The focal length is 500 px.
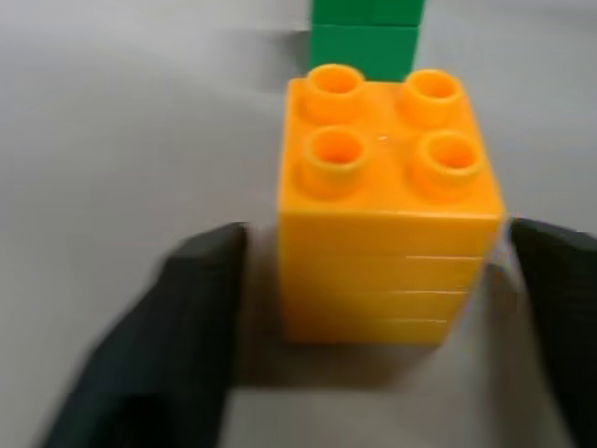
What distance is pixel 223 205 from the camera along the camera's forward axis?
0.111 m

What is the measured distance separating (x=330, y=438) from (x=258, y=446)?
0.45 inches

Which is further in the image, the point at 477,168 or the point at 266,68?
the point at 266,68

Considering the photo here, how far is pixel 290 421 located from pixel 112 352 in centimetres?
3.1

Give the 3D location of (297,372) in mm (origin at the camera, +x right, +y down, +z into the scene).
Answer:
(0, 26, 87)

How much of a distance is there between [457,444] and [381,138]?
5.1cm

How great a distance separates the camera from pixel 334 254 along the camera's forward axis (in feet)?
0.246

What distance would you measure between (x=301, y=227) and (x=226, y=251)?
0.023 meters

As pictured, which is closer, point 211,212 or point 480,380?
point 480,380

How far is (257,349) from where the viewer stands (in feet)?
0.293

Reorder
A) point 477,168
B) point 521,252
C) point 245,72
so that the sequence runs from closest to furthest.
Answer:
point 477,168 < point 521,252 < point 245,72

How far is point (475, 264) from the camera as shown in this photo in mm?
75

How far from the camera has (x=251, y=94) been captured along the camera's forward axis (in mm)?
138

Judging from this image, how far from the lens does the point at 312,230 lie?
0.071m

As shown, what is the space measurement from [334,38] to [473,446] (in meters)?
0.102

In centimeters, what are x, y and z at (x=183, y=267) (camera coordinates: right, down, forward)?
(-1.8, 0.7, 8.2)

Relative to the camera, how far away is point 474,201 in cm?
7.0

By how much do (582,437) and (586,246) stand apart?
0.030 m

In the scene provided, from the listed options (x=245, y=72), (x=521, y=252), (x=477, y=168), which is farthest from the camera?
(x=245, y=72)

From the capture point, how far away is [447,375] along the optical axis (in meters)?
0.087

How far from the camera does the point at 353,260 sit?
0.076 metres

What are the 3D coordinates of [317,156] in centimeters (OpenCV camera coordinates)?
(0.3, -1.0, 7.5)
